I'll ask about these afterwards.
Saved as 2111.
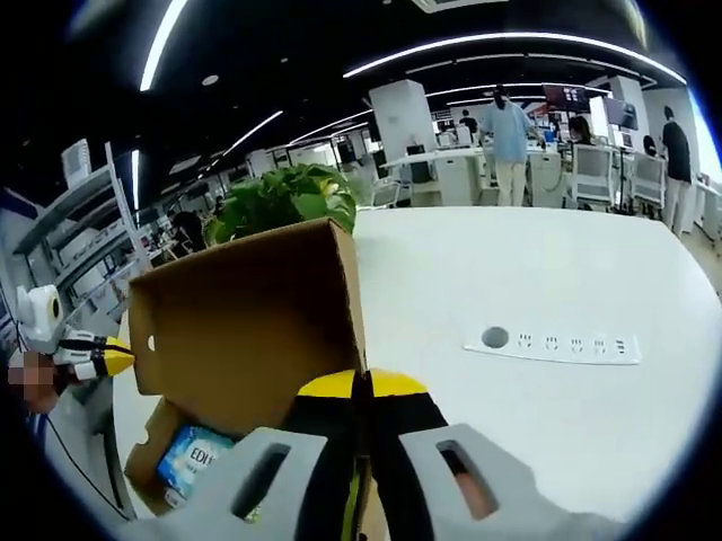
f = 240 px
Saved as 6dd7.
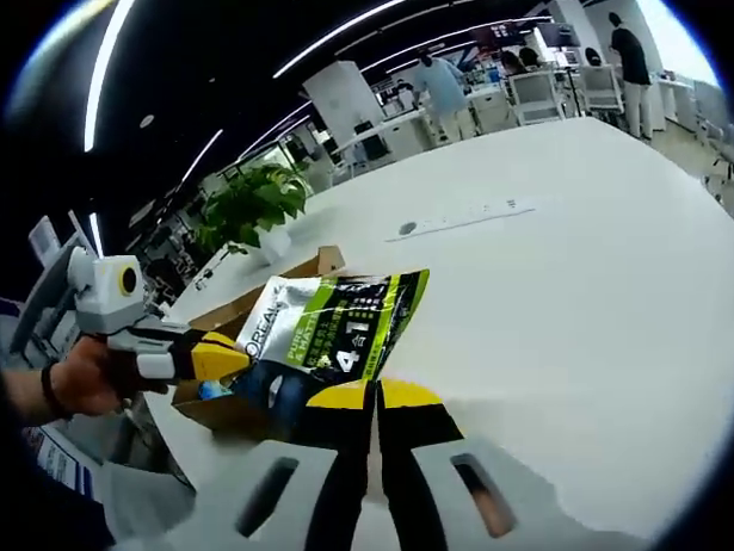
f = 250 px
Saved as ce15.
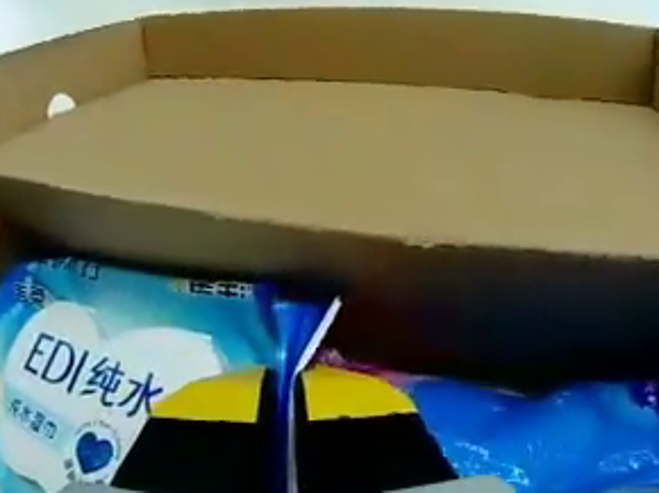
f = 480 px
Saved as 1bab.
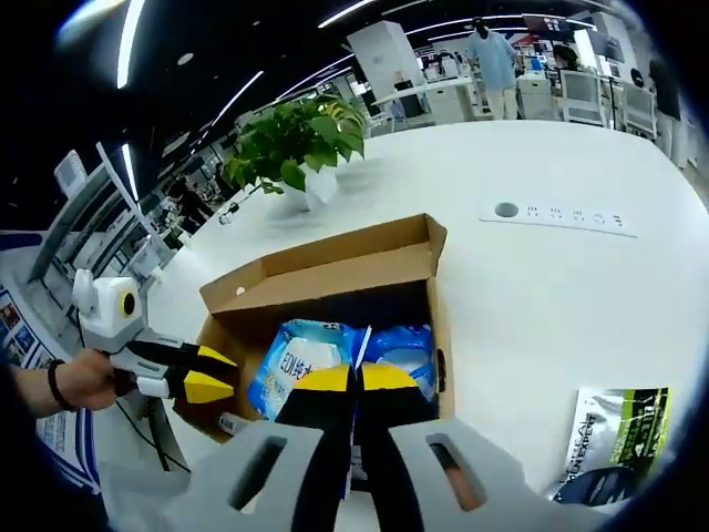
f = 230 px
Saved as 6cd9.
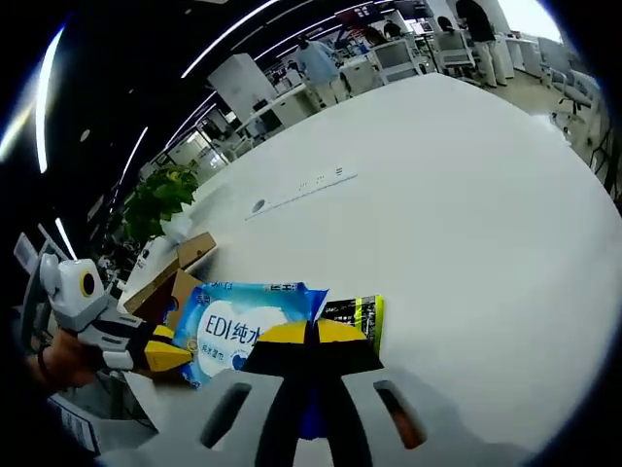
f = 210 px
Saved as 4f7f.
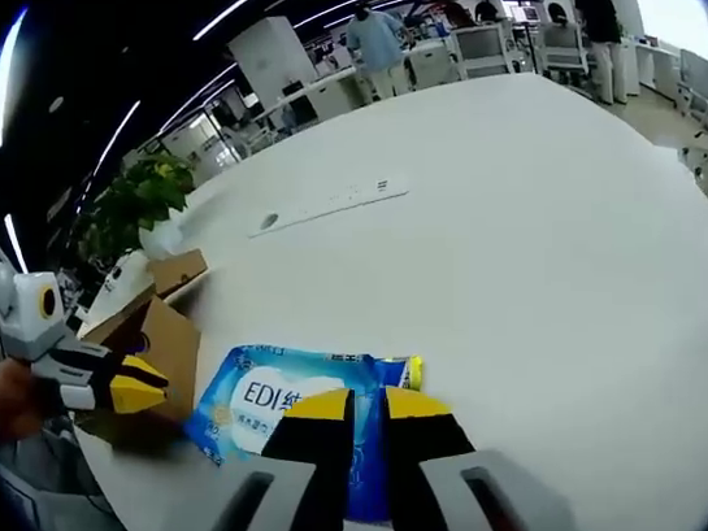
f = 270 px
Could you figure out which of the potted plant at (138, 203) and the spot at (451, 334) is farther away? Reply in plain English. The potted plant at (138, 203) sits farther back.
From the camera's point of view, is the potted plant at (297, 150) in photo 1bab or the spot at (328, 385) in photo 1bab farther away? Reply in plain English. Farther: the potted plant at (297, 150) in photo 1bab
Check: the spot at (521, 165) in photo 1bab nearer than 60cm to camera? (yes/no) Yes.
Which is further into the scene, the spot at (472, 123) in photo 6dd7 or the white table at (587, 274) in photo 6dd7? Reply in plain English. It would be the spot at (472, 123) in photo 6dd7.
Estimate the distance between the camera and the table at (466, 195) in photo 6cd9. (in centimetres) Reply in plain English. About 20.8cm from the camera.
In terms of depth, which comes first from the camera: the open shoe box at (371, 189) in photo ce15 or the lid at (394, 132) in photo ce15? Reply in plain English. The open shoe box, it seems.
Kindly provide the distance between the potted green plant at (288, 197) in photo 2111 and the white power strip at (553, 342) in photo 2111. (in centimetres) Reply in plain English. 51.3cm
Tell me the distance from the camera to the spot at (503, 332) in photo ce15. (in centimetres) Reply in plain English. Its depth is about 12.1cm.
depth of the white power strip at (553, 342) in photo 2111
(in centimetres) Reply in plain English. 23.7cm, roughly.
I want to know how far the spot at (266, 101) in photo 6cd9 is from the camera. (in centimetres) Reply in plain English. Somewhere near 438.2cm.
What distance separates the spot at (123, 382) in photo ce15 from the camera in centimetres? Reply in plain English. 14.2cm from the camera.
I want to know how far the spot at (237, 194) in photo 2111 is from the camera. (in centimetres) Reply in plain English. 39.7cm or so.
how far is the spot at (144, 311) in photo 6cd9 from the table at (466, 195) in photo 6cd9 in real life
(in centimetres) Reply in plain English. My estimate is 67.2cm.
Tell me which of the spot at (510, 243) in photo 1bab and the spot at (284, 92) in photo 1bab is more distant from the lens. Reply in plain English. The spot at (284, 92) in photo 1bab lies farther out.
